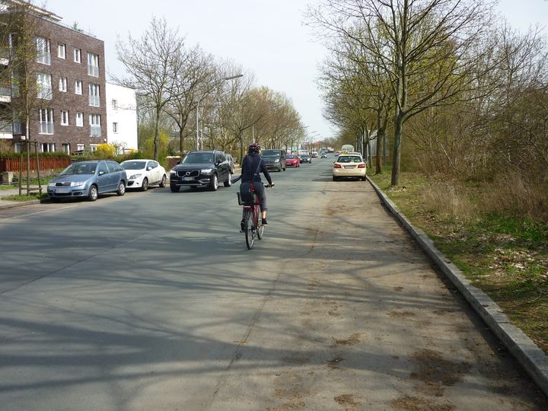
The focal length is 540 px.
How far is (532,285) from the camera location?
6344 millimetres

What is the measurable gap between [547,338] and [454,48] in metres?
19.2

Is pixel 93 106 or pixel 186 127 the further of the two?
pixel 186 127

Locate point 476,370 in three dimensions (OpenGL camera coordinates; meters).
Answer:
(1.60, -1.30, -4.27)

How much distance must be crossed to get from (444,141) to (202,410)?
26.4m

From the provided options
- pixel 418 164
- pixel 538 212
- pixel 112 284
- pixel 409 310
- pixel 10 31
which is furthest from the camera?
pixel 418 164

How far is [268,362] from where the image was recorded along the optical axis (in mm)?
4363

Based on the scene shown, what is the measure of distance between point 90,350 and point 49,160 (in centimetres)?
3197

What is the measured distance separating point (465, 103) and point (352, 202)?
9.62 metres

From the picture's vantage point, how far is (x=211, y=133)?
6038 centimetres

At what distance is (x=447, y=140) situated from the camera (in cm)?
2712

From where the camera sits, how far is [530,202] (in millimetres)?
11023

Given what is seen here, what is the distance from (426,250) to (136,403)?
668 cm

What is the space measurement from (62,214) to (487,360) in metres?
13.6

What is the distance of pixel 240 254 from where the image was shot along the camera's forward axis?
29.9 ft

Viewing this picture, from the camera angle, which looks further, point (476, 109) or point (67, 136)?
point (67, 136)

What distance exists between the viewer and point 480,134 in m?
16.3

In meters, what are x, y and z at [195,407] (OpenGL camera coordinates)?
(-0.51, -1.32, -3.55)

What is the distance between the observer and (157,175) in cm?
2659

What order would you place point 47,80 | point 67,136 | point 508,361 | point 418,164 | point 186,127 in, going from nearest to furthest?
1. point 508,361
2. point 418,164
3. point 47,80
4. point 67,136
5. point 186,127

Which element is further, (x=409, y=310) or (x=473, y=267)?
(x=473, y=267)

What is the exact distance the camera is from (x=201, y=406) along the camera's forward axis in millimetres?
3570

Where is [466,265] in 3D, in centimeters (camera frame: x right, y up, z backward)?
(269, -84, -761)
